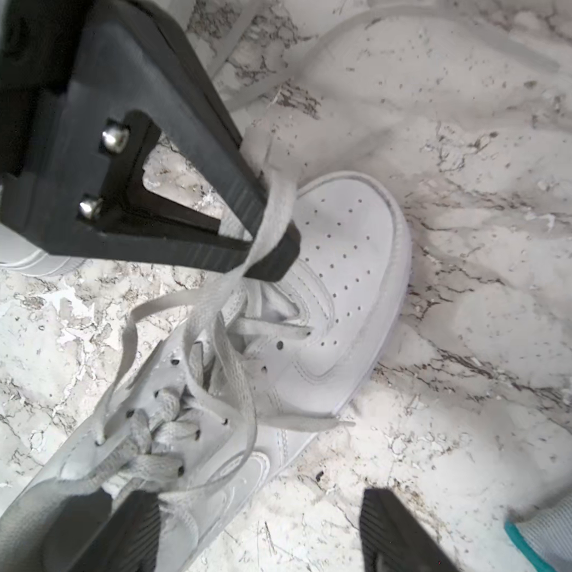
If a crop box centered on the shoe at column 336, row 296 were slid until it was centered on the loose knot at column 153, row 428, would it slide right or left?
left
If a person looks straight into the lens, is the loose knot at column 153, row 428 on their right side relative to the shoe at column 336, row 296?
yes
